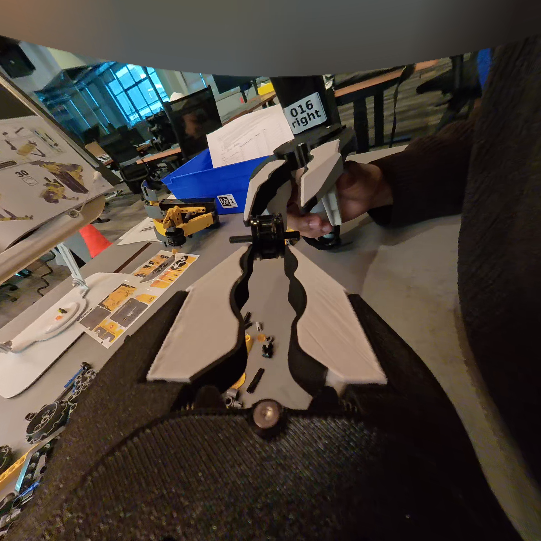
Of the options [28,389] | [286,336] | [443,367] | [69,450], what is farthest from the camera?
[28,389]

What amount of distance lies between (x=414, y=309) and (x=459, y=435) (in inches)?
7.04

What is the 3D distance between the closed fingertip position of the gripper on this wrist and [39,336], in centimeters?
44.9

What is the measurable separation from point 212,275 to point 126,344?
0.141 feet

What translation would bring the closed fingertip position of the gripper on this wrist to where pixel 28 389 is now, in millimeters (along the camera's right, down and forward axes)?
(-315, 169, 143)

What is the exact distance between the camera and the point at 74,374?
11.41 inches

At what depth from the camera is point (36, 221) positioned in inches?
11.25

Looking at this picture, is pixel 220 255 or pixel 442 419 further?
pixel 220 255

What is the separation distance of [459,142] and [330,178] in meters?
0.213

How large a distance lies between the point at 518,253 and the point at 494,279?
0.022 m

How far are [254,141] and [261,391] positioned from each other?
54.5cm

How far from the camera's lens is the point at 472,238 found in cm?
17.6

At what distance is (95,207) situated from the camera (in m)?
0.363

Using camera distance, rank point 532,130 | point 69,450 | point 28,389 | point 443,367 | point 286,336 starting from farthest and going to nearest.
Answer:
point 28,389, point 286,336, point 443,367, point 532,130, point 69,450

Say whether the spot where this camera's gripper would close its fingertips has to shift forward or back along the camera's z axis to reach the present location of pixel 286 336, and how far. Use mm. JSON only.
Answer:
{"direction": "forward", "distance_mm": 78}

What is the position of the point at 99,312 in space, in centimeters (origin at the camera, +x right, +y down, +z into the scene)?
(-27.9, 6.8, 37.1)

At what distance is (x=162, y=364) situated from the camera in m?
0.067

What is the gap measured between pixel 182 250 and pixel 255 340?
0.931 ft

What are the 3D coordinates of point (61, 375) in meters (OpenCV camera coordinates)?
(-0.272, 0.137, 0.296)

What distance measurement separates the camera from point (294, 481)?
0.042 metres

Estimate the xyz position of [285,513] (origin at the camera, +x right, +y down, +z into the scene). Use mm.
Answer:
(3, 42, 39)

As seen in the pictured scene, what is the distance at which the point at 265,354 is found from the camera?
0.707ft

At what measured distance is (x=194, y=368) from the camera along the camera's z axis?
6.6 centimetres

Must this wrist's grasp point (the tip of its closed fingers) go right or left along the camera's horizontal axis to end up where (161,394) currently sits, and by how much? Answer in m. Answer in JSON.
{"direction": "left", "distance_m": 0.029}

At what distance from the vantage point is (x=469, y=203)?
0.180 metres

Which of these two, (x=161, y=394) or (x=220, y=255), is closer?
(x=161, y=394)

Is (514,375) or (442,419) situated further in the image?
(514,375)
